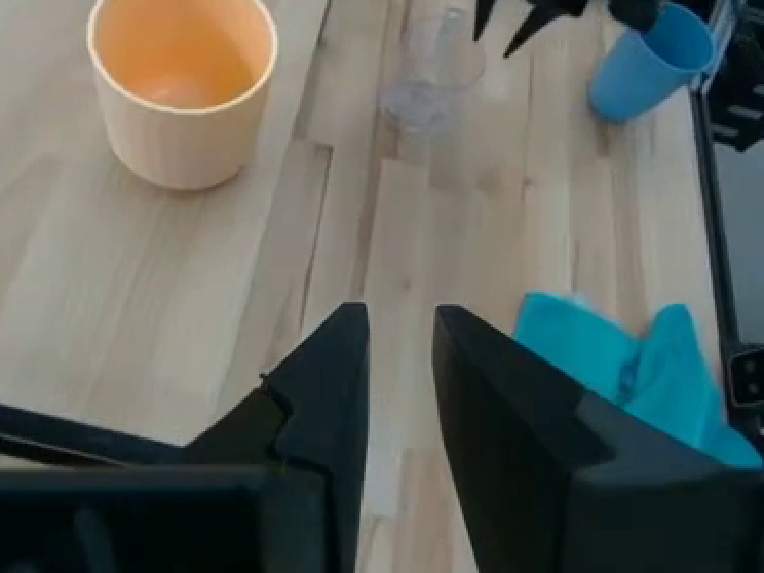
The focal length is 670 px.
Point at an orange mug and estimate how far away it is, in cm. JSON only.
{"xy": [179, 31], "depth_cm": 34.3}
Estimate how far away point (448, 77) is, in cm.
63.8
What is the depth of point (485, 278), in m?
0.555
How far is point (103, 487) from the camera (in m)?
0.035
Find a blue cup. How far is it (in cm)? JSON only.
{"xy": [654, 62], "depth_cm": 57.6}
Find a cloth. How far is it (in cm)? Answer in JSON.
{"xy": [645, 372], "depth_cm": 52.8}
